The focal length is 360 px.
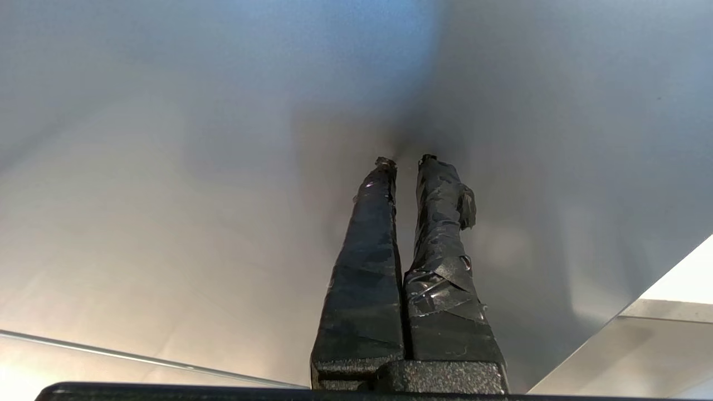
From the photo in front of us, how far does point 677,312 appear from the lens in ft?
1.241

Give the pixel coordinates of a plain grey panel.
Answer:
[166,195]
